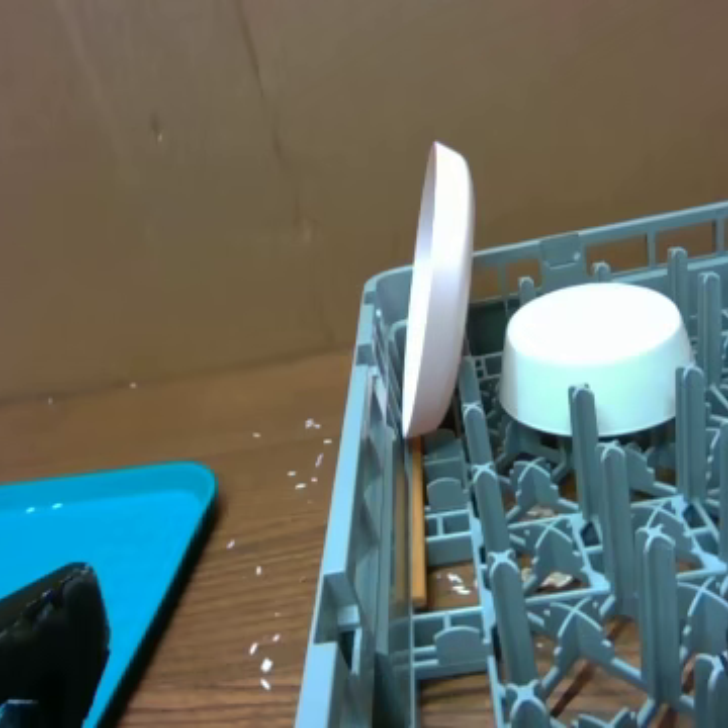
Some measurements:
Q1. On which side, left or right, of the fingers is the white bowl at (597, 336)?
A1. Pretty sure it's right.

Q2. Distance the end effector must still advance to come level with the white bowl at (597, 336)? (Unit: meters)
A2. Approximately 0.257 m.

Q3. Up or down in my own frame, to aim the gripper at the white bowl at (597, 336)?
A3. Move the gripper down.

